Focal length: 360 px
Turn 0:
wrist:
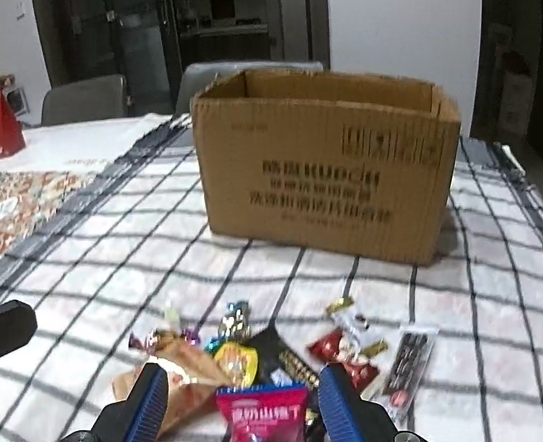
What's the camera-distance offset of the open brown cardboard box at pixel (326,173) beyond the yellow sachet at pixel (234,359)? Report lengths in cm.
7.1 cm.

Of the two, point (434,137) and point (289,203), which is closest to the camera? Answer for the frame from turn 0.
Point (434,137).

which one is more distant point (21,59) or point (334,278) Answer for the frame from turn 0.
Point (21,59).

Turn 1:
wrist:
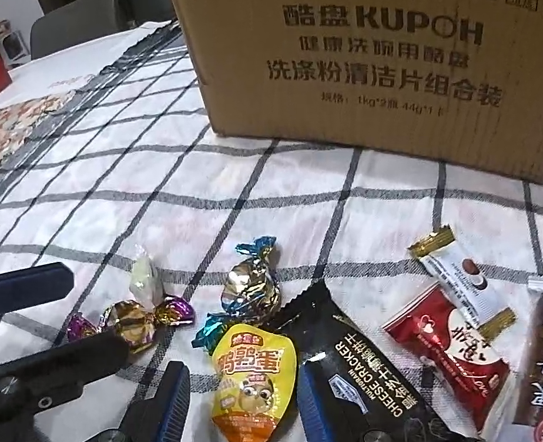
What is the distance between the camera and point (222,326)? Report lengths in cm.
13.8 cm.

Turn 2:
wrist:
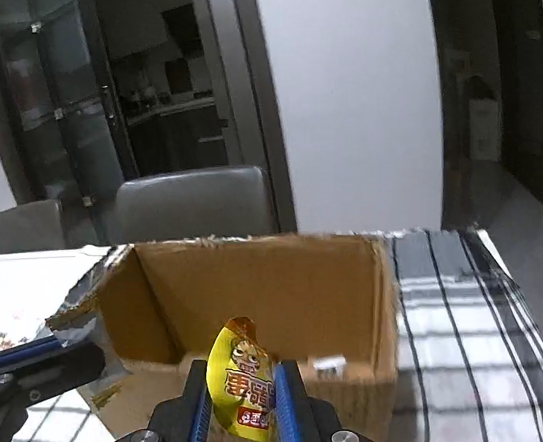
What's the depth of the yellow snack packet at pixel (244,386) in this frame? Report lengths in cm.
10.5 cm.

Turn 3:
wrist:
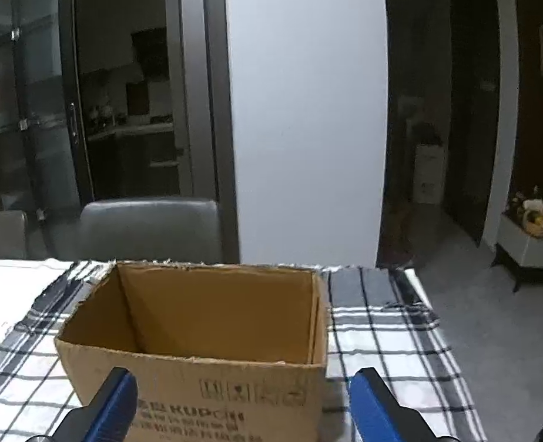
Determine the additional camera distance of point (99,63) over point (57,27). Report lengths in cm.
195.9 cm.

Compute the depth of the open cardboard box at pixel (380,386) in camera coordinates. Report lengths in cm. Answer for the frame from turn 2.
16.0 cm.

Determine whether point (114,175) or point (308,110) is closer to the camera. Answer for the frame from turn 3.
Point (308,110).

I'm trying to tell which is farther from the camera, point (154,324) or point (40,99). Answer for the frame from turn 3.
Point (40,99).

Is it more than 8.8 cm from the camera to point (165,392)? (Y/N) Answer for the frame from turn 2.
Y.

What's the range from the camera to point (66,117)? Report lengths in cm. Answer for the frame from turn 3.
149.1 cm.

